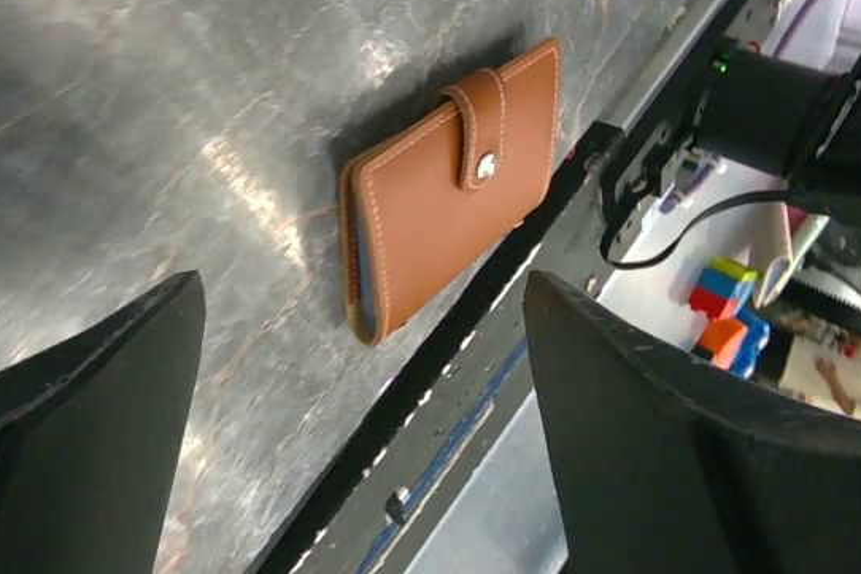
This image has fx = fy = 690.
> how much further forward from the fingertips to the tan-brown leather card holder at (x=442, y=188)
Approx. 6.5 centimetres.
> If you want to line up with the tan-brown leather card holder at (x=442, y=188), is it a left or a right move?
Right!
